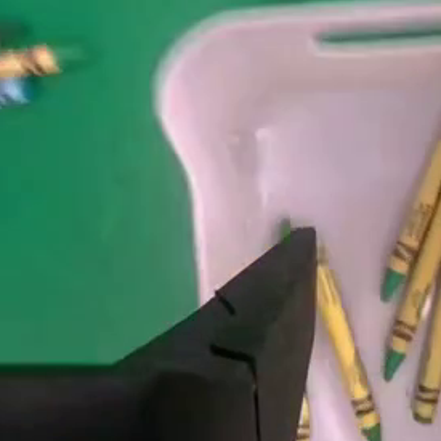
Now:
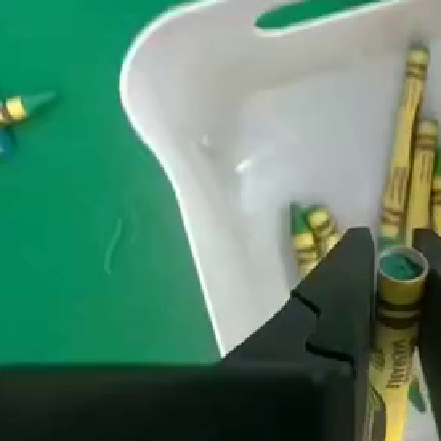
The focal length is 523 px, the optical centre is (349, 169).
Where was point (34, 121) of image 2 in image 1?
[63, 76]
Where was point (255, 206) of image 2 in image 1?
[268, 211]
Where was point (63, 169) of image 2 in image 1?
[81, 131]
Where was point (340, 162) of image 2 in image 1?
[363, 186]
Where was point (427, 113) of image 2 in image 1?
out of view
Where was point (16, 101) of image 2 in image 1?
[45, 51]
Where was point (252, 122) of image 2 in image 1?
[282, 125]
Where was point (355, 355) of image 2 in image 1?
on the gripper
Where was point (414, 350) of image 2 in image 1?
on the gripper
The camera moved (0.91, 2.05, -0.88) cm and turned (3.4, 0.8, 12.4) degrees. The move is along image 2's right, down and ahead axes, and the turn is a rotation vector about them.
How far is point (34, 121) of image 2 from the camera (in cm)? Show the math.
In image 1: (63, 76)
Lens distortion: small
With the camera's turn undone = (63, 76) rotated by (-3.4, -0.8, -12.4) degrees = (45, 171)
Parallax in y = 171 - 121 = 50 px
Pixels from centre = 171 - 169 = 2 px
Depth = (focal length * move down - pixels from centre * move ahead) / parallax = (523 * 2.05 - 2 * (-0.88)) / 50 = (1072.15 - (-1.76)) / 50 = 1073.91 / 50 = 21.5 cm
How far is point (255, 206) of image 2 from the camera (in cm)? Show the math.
In image 1: (268, 211)
Lens distortion: small
With the camera's turn undone = (268, 211) rotated by (-3.4, -0.8, -12.4) degrees = (274, 260)
Parallax in y = 260 - 206 = 54 px
Pixels from centre = 260 - 169 = 91 px
Depth = (focal length * move down - pixels from centre * move ahead) / parallax = (523 * 2.05 - 91 * (-0.88)) / 54 = (1072.15 - (-80.08)) / 54 = 1152.23 / 54 = 21.3 cm
